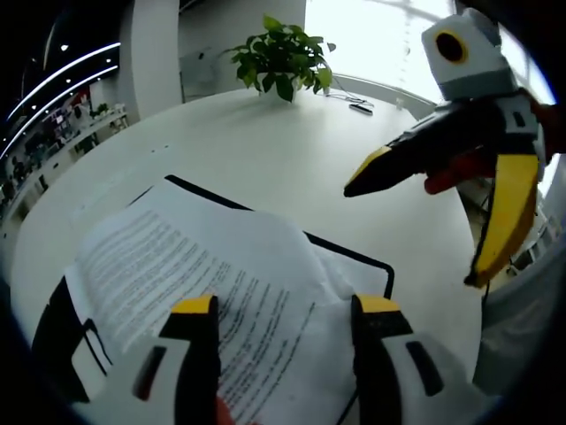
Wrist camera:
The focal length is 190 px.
From where the picture was taken, the spot at pixel column 415, row 82 is about 51.0 inches away.
Going straight from the spot at pixel column 279, row 320 to the spot at pixel column 432, row 288 covers 6.0 inches.
The distance between the camera and the spot at pixel column 233, row 195 comes out to 8.5 inches.
The distance of the spot at pixel column 415, row 82 from the spot at pixel column 405, row 183 is about 84.0 inches.
The 3D distance between the spot at pixel column 178, row 94 and the spot at pixel column 233, row 195 comes to 113.9 inches.
